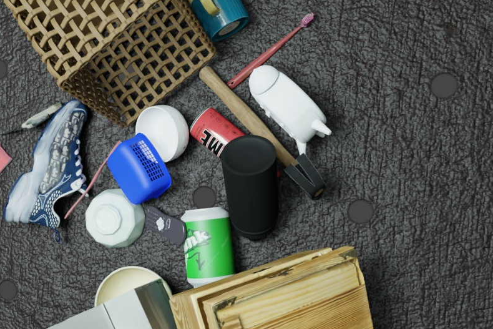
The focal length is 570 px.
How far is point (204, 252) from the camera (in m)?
0.987
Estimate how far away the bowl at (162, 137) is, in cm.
104.6
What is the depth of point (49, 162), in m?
1.046
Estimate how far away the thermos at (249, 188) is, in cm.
96.6
